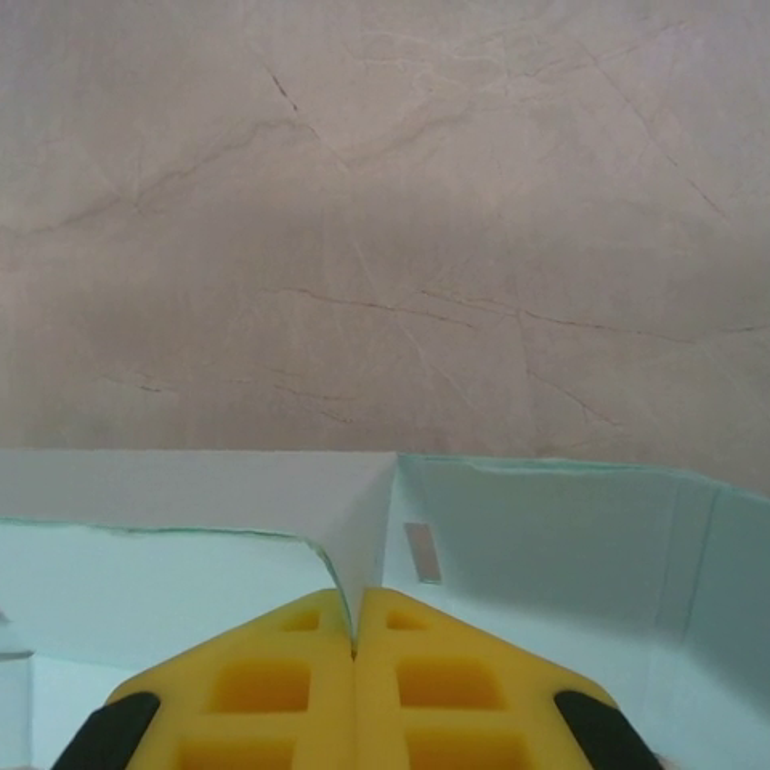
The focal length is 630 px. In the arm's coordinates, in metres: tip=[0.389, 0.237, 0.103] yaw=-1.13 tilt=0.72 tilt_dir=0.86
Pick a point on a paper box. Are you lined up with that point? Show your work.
Paper box: pixel (648, 546)
Where the gripper would land if it went straight down: (459, 568)
Offset right in the image ≈ 0.048 m
Offset up in the image ≈ 0.006 m
Image right, in the arm's axes = (cos(yaw), sin(yaw)) = (cos(-1.13), sin(-1.13)) = (0.427, -0.904)
Image up, in the arm's axes = (-sin(yaw), cos(yaw)) = (0.904, 0.427)
Move = offset right * image right + offset up * image up = 0.048 * (0.427, -0.904) + 0.006 * (0.904, 0.427) = (0.026, -0.041) m
Goal = tip + move = (0.389, 0.237) + (0.026, -0.041) = (0.415, 0.196) m
Length of the move = sqrt(0.026^2 + (-0.041)^2) = 0.049 m
Lined up (within 0.02 m)? 0.049 >= 0.02, so no
